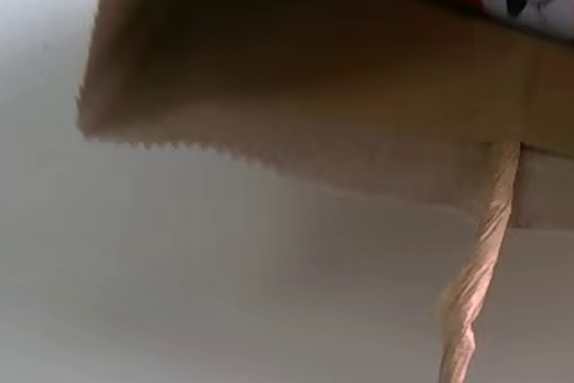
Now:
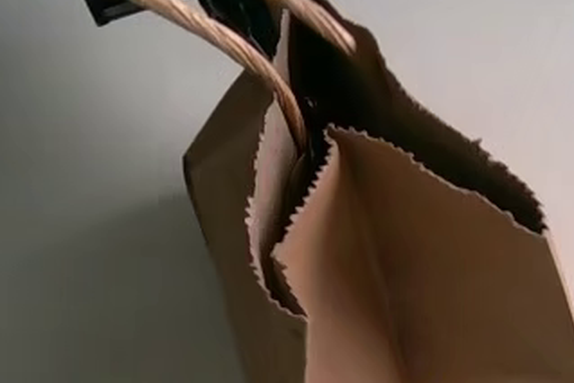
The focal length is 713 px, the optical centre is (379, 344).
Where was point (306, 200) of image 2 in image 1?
moved
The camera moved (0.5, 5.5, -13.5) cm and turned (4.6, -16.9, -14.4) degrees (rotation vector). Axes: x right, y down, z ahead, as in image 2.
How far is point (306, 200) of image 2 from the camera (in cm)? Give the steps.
Same point in image 1: it moved, so can't triangulate
Depth ~ 14.3 cm
